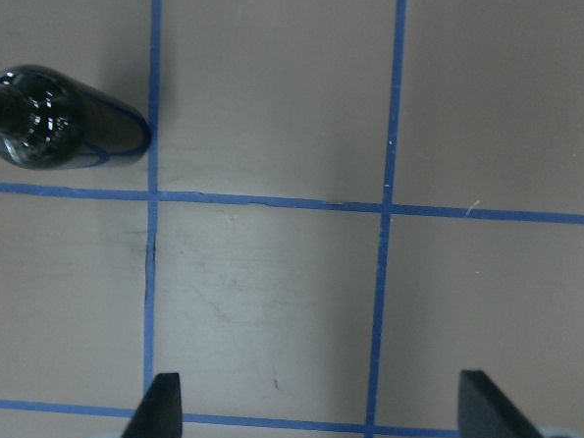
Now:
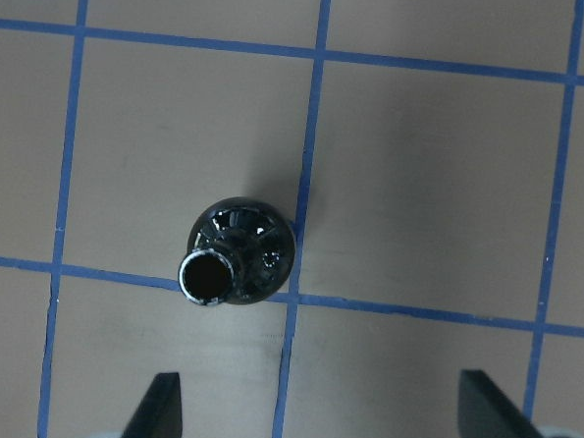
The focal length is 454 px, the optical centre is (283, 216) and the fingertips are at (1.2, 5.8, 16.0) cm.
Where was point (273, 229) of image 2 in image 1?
[63, 98]
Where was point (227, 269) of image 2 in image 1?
out of view
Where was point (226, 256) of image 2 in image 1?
out of view
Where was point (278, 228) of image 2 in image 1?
[72, 100]
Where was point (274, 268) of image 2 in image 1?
[63, 131]
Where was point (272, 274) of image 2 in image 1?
[62, 136]
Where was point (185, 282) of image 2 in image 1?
out of view
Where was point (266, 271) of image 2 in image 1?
[57, 133]
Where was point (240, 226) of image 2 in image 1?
[20, 85]
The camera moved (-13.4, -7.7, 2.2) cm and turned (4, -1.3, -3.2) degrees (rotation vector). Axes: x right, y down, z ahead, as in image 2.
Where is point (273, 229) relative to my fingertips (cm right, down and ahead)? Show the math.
Match in image 1: (63, 98)
Lens distortion: small
Corrected for the turn = (63, 98) rotated by (-4, 1.3, 3.2) degrees = (85, 121)
Shift in x = 85 - 273 = -188 px
Pixels from centre = 85 - 283 = -198 px
Depth = (focal length · move right - pixels from centre · move ahead) / shift = (454 · (-13.4) - (-198) · 2.2) / (-188) = (-6083.6 - (-435.6)) / (-188) = -5648 / (-188) = 30.0 cm
Right of the camera = (x - centre x) · depth / focal length = (273 - 283) · 30.0 / 454 = -0.7 cm
Down from the camera = (y - centre y) · depth / focal length = (229 - 216) · 30.0 / 454 = 0.9 cm
From the fingertips = (right, down, depth) - fingertips = (-0.7, 0.9, 30.0) - (1.2, 5.8, 16.0) = (-1.9, -4.9, 14.0) cm
Would closing now pinch that exact spot? no
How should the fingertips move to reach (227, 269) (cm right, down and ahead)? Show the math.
Match in image 1: out of view, so can't triangulate
Estimated depth ≈ 22.2 cm
Right of the camera = (x - centre x) · depth / focal length = (227 - 283) · 22.2 / 454 = -2.7 cm
Down from the camera = (y - centre y) · depth / focal length = (269 - 216) · 22.2 / 454 = 2.6 cm
From the fingertips = (right, down, depth) - fingertips = (-2.7, 2.6, 22.2) - (1.2, 5.8, 16.0) = (-3.9, -3.2, 6.2) cm
Would closing now pinch that exact spot? no
